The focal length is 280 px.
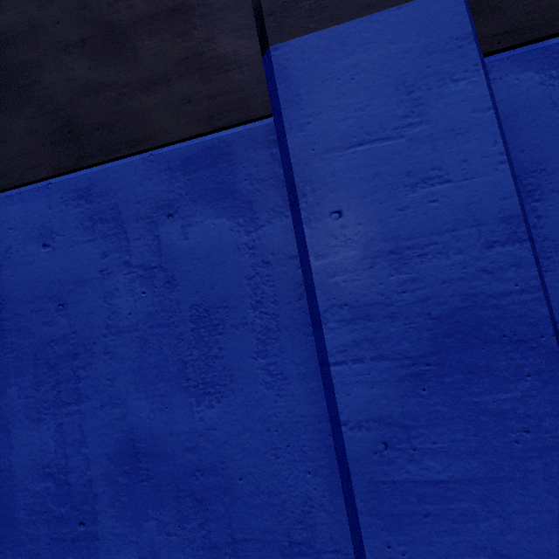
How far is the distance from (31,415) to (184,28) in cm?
306

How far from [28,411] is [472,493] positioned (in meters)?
2.78

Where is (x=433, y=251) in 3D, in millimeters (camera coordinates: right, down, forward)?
(670, -119, 1214)

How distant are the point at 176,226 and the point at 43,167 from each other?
1256mm

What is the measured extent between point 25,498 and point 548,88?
4353 millimetres

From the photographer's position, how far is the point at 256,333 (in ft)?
5.98

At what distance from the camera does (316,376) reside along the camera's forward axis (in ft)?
5.71

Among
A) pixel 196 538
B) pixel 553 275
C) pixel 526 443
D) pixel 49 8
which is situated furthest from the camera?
pixel 49 8

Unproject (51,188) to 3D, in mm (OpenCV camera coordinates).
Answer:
(-1768, -707, 2164)

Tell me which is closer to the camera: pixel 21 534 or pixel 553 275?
pixel 553 275

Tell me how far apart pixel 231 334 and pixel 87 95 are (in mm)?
2162

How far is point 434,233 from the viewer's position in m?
1.22

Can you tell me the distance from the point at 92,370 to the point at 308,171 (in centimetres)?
199

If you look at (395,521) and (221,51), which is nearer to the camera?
(395,521)

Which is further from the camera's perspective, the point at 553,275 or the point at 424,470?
the point at 553,275

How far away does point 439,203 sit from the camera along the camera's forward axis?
1.22m

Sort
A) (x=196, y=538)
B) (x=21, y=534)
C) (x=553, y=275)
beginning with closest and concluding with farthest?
(x=553, y=275) < (x=196, y=538) < (x=21, y=534)

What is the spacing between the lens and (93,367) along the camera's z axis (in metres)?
1.99

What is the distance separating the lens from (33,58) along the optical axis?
2.29 m

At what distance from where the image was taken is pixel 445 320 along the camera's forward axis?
3.89ft

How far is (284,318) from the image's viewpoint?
1.80 metres

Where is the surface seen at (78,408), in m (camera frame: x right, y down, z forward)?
(-1.43, 0.92, 1.99)

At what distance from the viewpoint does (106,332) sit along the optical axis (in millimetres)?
1996
